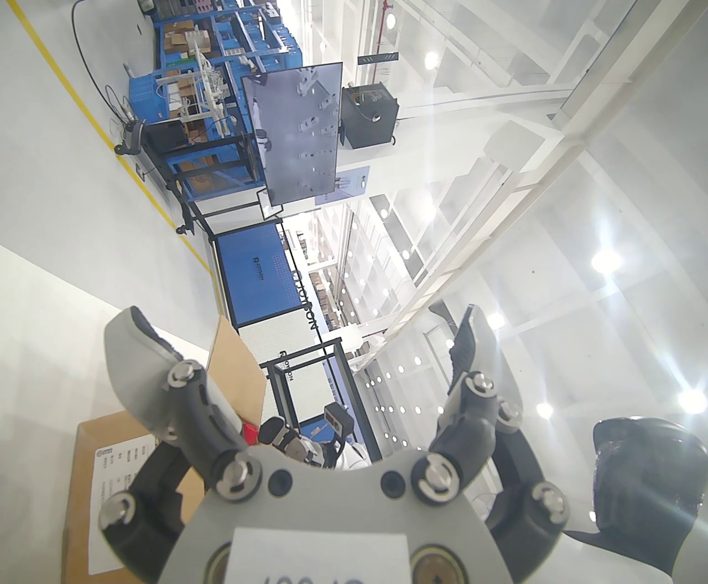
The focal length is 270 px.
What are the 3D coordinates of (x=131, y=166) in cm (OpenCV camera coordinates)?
(-164.7, -104.3, 201.9)

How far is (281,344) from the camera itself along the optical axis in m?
3.320

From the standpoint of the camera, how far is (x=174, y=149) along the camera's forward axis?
2347mm

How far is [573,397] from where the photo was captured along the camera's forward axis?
3.865 meters

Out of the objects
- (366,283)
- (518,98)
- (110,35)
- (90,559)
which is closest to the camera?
(90,559)

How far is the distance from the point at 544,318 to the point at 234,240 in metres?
4.910

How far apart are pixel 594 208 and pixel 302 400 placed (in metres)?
4.395

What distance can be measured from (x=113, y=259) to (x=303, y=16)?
4.225 m

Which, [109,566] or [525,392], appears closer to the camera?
[109,566]

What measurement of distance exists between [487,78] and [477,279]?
10.303ft

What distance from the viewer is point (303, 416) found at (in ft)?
10.108

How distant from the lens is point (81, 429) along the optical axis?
0.266 meters

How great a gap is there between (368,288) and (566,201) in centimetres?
373.6

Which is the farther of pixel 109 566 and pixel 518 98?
pixel 518 98

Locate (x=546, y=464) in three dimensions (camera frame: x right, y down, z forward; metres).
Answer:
(3.319, 2.680, 3.979)

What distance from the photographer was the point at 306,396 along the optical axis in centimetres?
316.9

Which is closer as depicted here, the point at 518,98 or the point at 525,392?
the point at 518,98

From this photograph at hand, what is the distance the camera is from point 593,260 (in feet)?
10.914

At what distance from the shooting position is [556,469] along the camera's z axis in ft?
12.751

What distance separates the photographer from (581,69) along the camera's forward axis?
2.202 metres

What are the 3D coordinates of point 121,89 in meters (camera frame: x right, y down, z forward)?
(-1.804, -1.721, 2.020)

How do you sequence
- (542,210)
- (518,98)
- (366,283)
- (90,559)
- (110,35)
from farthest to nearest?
(366,283)
(542,210)
(518,98)
(110,35)
(90,559)

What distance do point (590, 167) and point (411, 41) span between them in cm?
276.7
